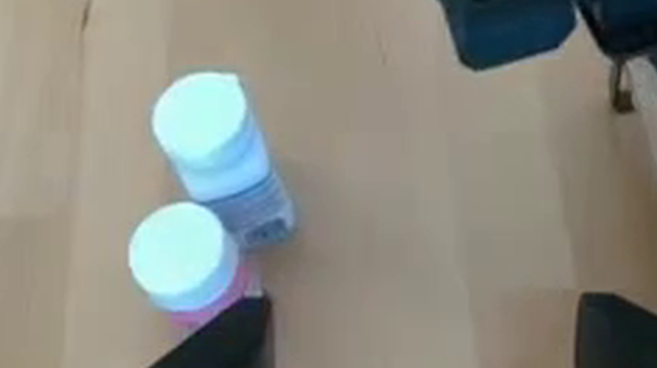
Which way should the camera pan to push the white-capped white bottle near <203, 122> further from the centre of the view, right or left? Answer: Right
Suppose a fan blew on the white-capped white bottle near <203, 122> from the side that faces the centre of the picture. Which way would it get pushed, right or left? Answer: Left
